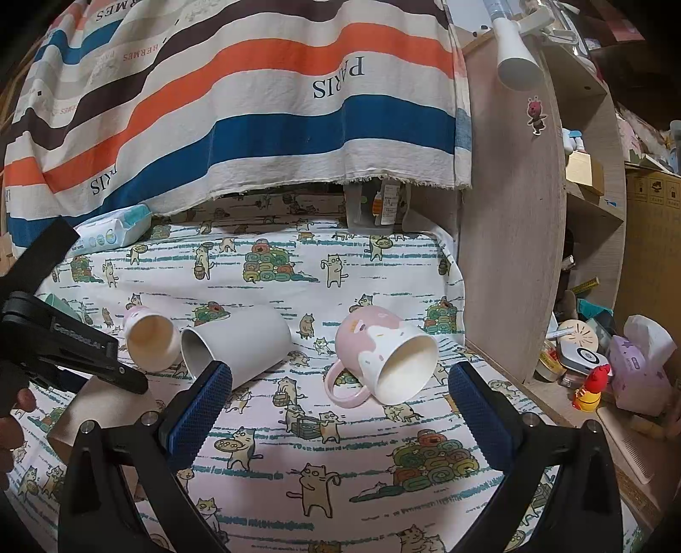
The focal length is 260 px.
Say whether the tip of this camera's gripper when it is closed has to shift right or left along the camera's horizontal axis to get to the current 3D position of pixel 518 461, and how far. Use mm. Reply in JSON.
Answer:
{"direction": "right", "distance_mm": 47}

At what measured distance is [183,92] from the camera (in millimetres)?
284

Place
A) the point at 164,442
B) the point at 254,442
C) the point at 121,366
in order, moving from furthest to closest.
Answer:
the point at 254,442, the point at 121,366, the point at 164,442

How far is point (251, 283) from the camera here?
0.370 metres

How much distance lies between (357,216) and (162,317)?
307 millimetres

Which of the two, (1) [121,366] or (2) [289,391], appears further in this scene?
(2) [289,391]

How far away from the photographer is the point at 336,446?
198 millimetres

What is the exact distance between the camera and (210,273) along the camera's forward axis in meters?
0.354

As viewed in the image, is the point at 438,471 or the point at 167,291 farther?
the point at 167,291

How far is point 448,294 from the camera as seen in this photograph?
0.422 meters

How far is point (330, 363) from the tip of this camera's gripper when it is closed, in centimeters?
21.4

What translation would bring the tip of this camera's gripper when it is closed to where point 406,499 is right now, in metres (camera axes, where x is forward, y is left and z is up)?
(0.011, -0.047, -0.119)

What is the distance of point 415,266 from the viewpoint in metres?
0.410

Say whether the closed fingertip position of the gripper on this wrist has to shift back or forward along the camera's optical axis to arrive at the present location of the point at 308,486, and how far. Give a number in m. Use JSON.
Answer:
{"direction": "forward", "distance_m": 0.023}

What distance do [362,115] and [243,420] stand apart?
37.2 cm

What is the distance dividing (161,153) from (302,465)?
0.492 meters

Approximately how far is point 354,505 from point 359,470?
0.113 ft

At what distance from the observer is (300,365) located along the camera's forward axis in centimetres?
32.4

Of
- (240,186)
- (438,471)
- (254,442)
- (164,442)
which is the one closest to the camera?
(164,442)

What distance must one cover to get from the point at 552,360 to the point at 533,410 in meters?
0.080

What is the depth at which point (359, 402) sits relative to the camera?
0.245 meters

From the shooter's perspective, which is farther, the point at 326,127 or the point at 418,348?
the point at 326,127

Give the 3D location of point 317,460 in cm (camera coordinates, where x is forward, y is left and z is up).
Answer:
(18.0, 1.9, -14.2)

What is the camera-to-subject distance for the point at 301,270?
382mm

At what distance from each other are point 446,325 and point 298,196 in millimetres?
376

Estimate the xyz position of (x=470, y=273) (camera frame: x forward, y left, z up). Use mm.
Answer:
(376, -205, 21)

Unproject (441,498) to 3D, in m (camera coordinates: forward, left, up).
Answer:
(0.136, -0.075, -0.157)
